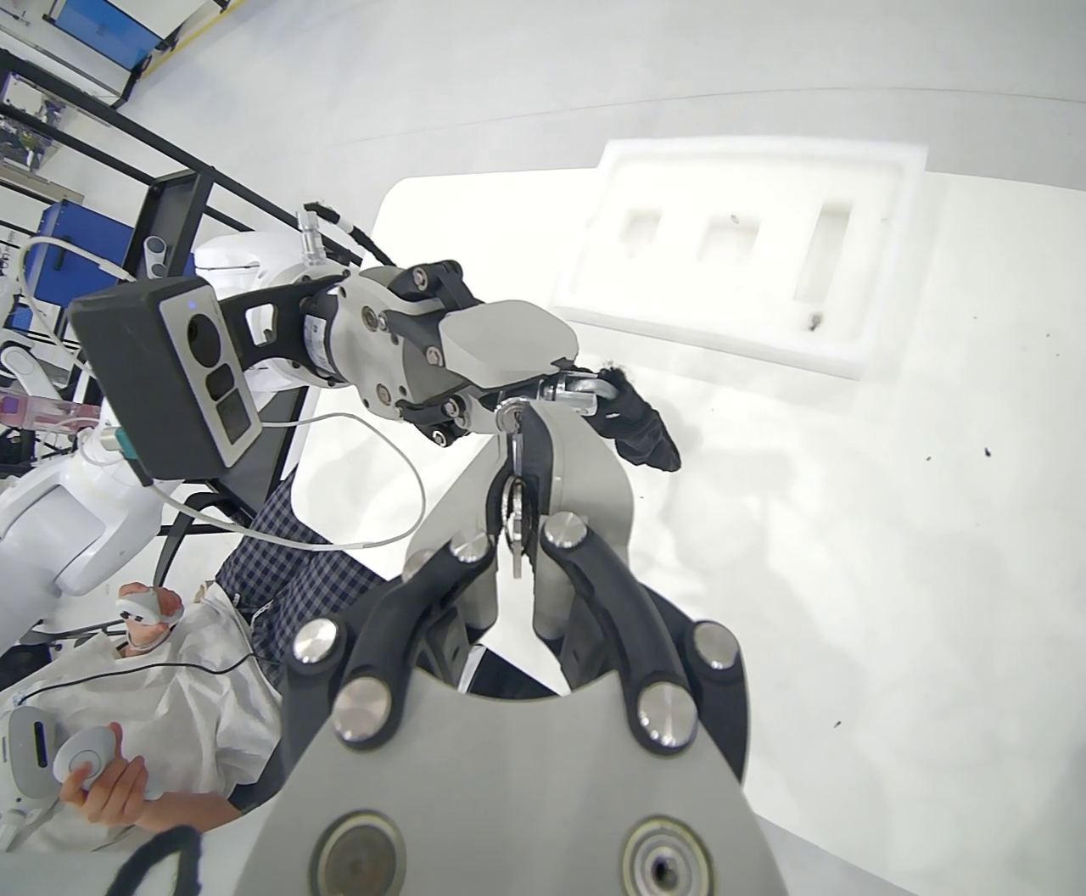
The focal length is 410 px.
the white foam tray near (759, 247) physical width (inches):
12
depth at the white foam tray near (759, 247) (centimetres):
37
